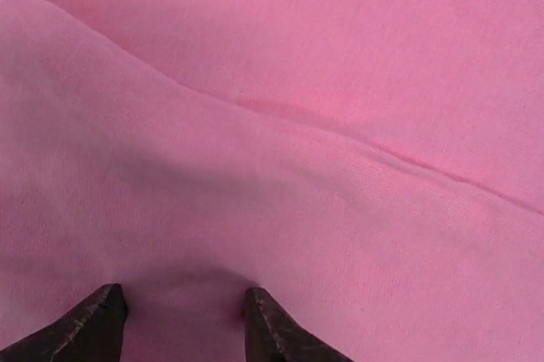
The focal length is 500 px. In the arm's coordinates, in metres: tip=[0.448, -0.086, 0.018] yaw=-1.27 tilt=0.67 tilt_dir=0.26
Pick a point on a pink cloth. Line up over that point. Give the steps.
Pink cloth: at (359, 127)
Where the gripper would land: (181, 296)
Offset right in the picture ≈ 0.050 m
Offset up in the picture ≈ 0.050 m
Picture right, in the arm's axes = (cos(yaw), sin(yaw)) = (cos(-1.27), sin(-1.27)) = (0.296, -0.955)
Picture up, in the arm's axes = (-sin(yaw), cos(yaw)) = (0.955, 0.296)
Move = offset right * picture right + offset up * picture up = 0.050 * (0.296, -0.955) + 0.050 * (0.955, 0.296) = (0.063, -0.033) m
Target = tip + move = (0.448, -0.086) + (0.063, -0.033) = (0.511, -0.119) m
Distance to move = sqrt(0.063^2 + (-0.033)^2) = 0.071 m
Lined up already (within 0.02 m)? 0.071 >= 0.02, so no
